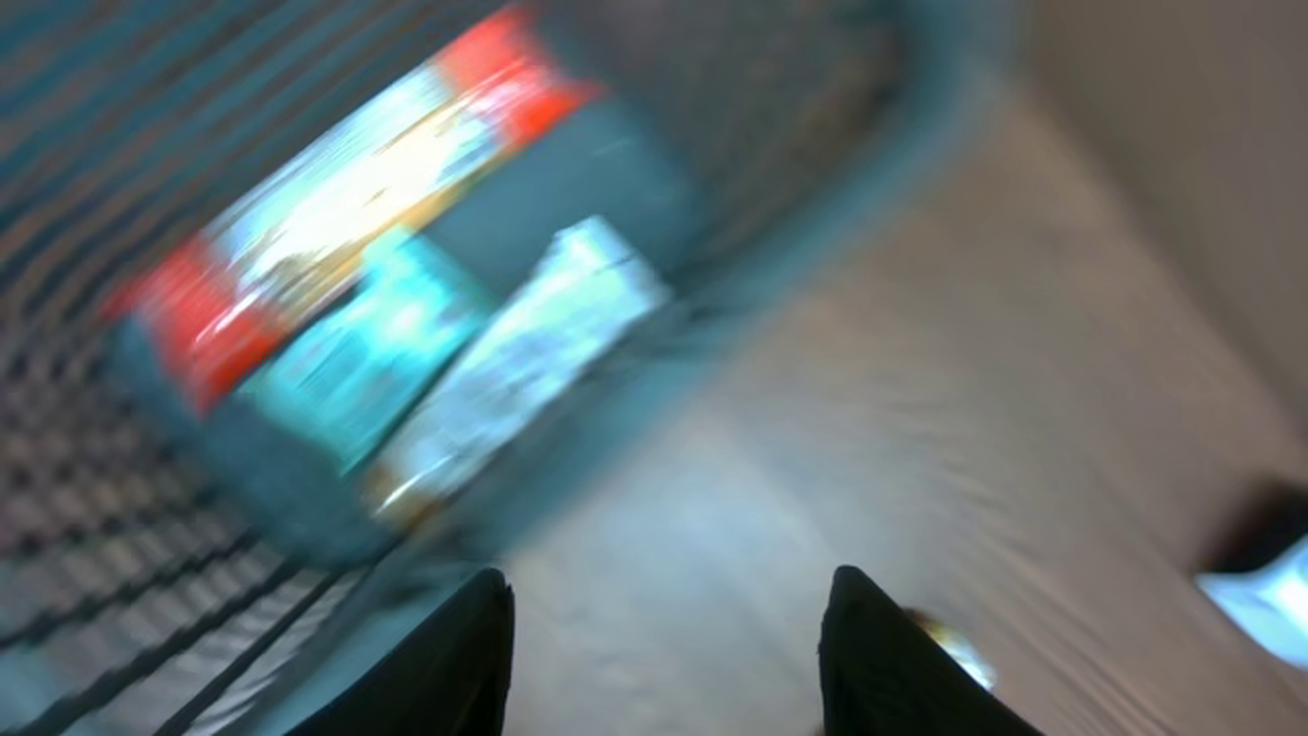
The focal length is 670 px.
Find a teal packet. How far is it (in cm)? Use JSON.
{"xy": [352, 375], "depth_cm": 40.6}
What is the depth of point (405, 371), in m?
0.41
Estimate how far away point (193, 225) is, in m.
0.39
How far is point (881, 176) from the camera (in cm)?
52.2
